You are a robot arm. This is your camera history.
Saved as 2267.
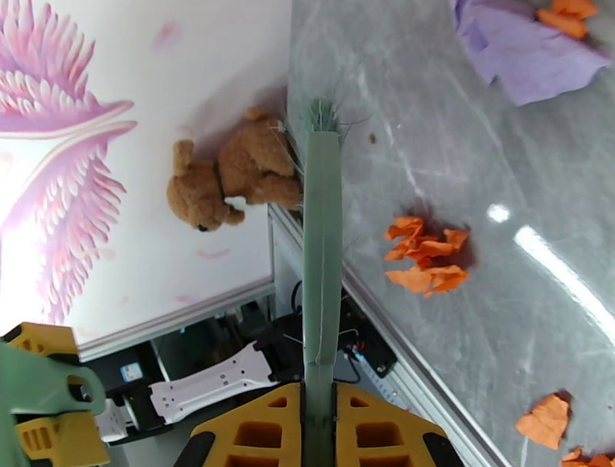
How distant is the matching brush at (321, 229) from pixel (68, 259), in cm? ~64.2 cm
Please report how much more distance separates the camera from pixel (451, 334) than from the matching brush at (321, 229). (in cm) It's 22.4 cm deeper.
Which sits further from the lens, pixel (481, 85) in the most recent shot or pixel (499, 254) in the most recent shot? My answer is pixel (499, 254) in the most recent shot.
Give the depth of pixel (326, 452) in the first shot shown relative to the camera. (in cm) About 6.8 cm.
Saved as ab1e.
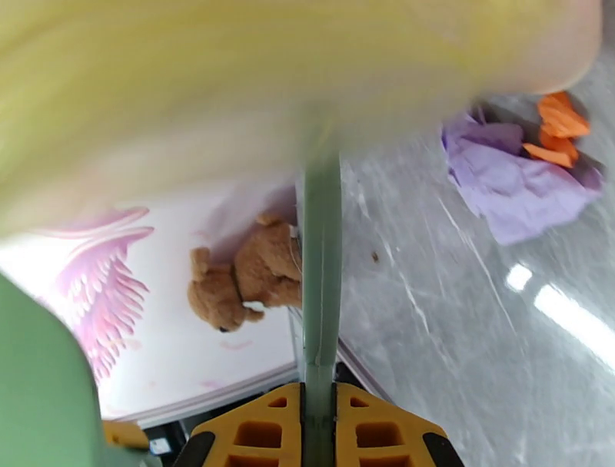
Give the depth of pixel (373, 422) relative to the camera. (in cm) 6.8 cm, roughly.
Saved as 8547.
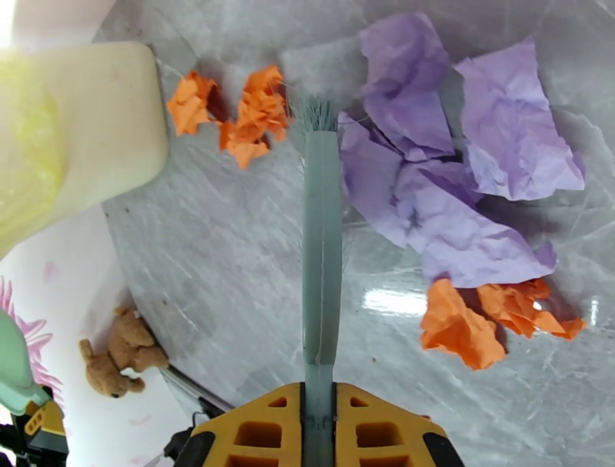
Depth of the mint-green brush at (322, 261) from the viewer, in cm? I'd say 7.7 cm.
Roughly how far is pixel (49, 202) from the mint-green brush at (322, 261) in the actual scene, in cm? That's roughly 27.6 cm.
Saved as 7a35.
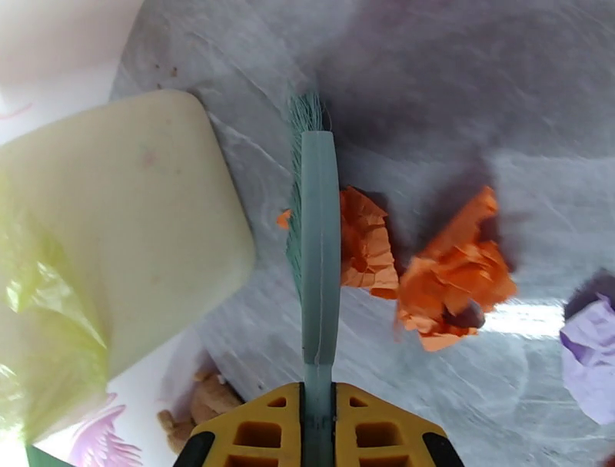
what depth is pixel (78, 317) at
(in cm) Around 13.3 cm.
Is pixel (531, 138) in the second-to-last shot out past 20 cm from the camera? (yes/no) No.
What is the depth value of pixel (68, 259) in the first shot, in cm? The camera is 49.0 cm from pixel (68, 259) in the first shot.
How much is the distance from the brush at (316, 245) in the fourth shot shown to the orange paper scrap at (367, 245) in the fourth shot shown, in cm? 7.7 cm
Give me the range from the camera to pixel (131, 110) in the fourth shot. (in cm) Maybe 18.0 cm.
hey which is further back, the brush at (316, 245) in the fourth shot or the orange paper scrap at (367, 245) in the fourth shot The orange paper scrap lies farther out.
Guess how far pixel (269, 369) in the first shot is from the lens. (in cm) Roughly 39.0 cm from the viewpoint.
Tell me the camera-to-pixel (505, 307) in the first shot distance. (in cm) Approximately 23.1 cm.
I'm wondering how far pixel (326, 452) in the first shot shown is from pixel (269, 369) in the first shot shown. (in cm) That's roughly 34.9 cm.
